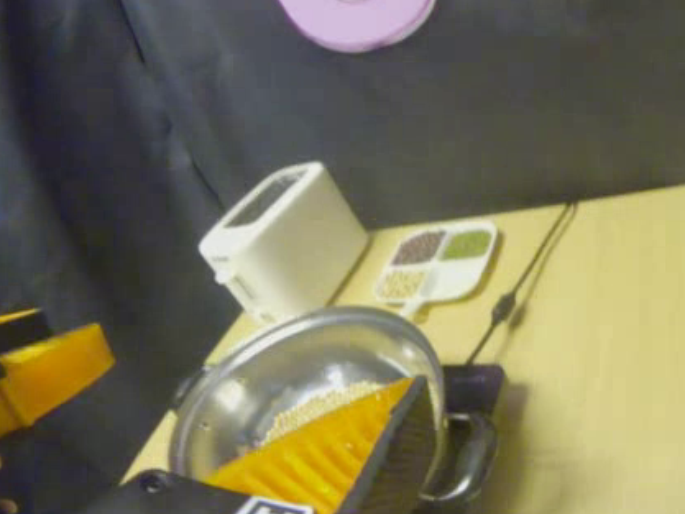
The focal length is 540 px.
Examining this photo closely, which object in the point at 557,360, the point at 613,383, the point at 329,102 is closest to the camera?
the point at 613,383

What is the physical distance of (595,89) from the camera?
0.521 m

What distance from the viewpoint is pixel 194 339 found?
3.240 feet

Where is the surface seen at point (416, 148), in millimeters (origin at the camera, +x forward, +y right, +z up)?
(691, 97, 164)

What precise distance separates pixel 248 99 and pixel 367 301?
0.366 metres

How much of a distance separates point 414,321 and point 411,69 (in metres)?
0.345

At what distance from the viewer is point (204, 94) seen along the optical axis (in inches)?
30.77

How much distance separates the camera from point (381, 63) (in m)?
0.613

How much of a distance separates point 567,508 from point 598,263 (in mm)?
327

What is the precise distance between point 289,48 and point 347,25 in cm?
9.9

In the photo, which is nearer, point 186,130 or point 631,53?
point 631,53

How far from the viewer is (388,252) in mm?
795

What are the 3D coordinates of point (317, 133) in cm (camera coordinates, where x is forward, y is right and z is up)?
(74.3, -4.1, 19.4)

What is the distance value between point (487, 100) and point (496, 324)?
305 millimetres

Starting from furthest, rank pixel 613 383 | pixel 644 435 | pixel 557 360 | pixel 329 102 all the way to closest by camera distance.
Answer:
1. pixel 329 102
2. pixel 557 360
3. pixel 613 383
4. pixel 644 435

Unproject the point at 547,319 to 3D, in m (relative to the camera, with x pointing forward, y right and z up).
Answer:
(0.526, 0.211, -0.079)

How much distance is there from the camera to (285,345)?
49.6 centimetres

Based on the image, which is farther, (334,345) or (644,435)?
(334,345)

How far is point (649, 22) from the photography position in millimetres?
429

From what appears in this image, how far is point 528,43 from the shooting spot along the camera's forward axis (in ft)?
1.706

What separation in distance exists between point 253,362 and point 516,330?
276mm

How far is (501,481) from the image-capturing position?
0.403 metres

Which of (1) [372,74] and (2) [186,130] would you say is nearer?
(1) [372,74]
